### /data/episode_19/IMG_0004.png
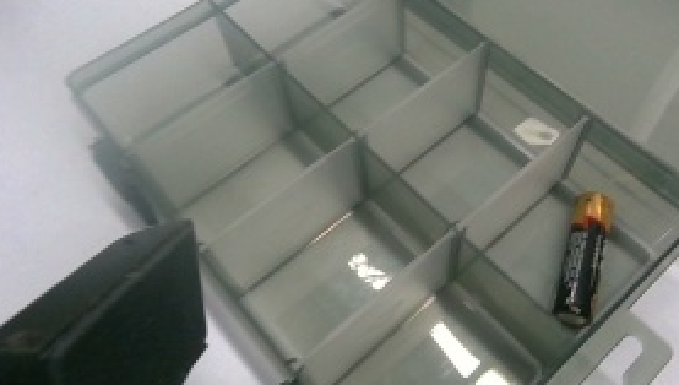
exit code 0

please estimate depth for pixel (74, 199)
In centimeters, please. 24.0 centimetres
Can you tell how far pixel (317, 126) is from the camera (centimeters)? 21.5 centimetres
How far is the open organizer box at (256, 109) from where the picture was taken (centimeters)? 21.7 centimetres
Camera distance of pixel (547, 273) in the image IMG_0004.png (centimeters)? 19.1 centimetres
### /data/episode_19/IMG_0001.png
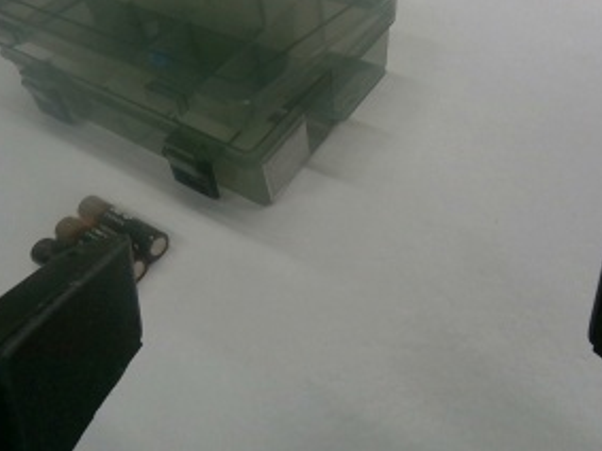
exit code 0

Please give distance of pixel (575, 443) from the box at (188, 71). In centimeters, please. 20.4 centimetres
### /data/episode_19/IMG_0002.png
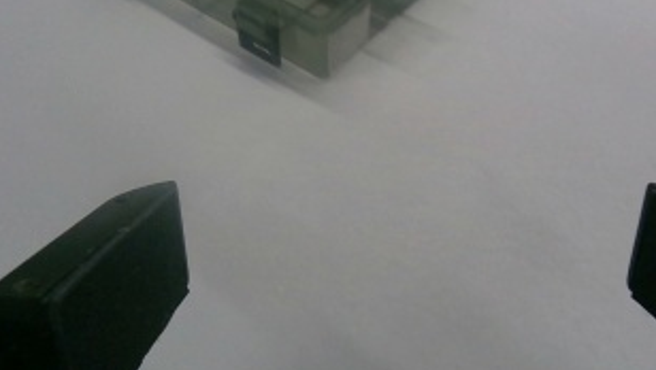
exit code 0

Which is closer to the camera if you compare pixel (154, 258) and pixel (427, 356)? Pixel (154, 258)
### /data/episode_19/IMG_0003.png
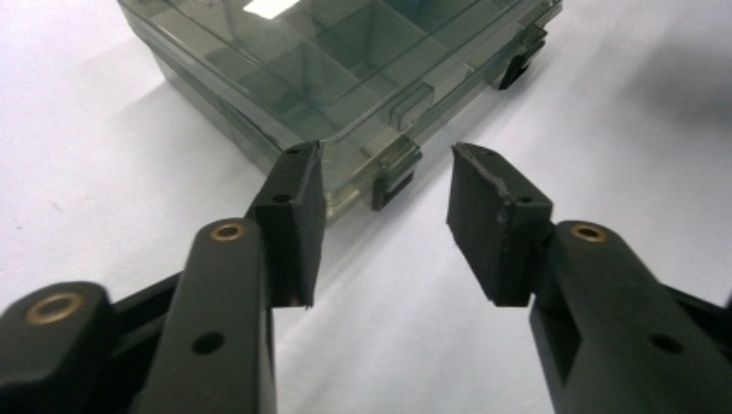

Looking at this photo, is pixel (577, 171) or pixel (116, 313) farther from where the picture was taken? Pixel (577, 171)
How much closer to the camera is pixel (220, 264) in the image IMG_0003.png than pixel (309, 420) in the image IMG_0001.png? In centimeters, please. 10.4 centimetres
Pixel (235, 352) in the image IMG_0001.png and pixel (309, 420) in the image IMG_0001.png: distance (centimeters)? 4.1 centimetres
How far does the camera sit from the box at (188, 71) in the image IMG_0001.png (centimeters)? 19.5 centimetres
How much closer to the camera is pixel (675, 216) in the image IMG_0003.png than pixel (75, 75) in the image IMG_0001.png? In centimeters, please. 3.7 centimetres
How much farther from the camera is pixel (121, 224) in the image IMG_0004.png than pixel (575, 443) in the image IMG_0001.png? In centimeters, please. 7.3 centimetres
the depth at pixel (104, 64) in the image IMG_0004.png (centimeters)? 21.8 centimetres
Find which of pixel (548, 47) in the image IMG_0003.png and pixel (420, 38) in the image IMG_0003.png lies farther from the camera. Pixel (548, 47) in the image IMG_0003.png
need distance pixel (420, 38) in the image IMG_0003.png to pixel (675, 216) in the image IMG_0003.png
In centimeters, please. 17.2 centimetres
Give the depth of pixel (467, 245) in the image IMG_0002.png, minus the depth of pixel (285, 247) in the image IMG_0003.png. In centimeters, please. 11.3 centimetres
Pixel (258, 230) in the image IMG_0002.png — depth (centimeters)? 20.4 centimetres
